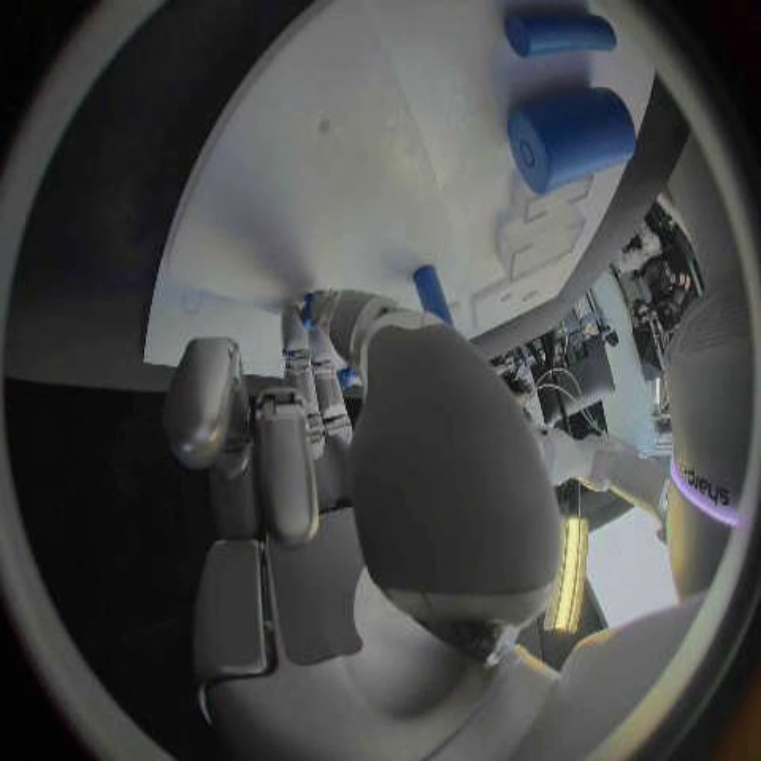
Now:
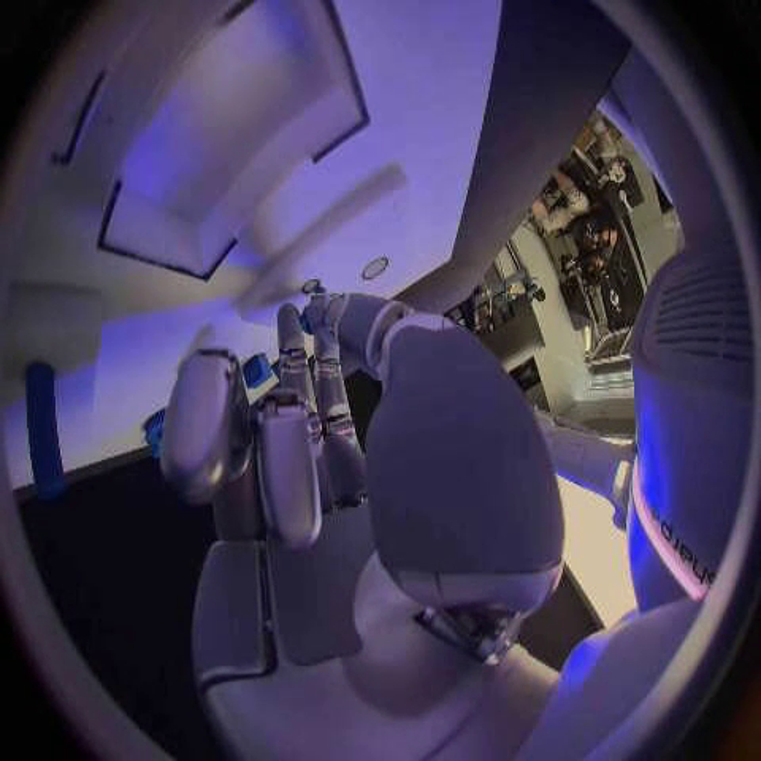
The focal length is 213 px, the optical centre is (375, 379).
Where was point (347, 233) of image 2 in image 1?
[532, 277]
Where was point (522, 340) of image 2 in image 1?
[593, 380]
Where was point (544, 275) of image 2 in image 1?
[618, 318]
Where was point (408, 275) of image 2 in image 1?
[534, 303]
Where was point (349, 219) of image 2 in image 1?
[537, 271]
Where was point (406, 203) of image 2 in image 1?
[554, 266]
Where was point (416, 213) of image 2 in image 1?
[555, 271]
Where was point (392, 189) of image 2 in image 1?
[553, 261]
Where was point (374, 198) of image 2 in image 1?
[547, 264]
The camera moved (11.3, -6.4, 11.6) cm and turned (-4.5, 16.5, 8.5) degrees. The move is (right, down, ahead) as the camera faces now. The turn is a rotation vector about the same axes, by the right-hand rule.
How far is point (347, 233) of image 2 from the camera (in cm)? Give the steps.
In image 1: (532, 277)
Lens distortion: too large to triangulate
Depth by eye: about 10.4 cm
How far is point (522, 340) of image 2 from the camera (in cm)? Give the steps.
In image 1: (593, 380)
Lens distortion: too large to triangulate
Depth by eye: about 127.1 cm
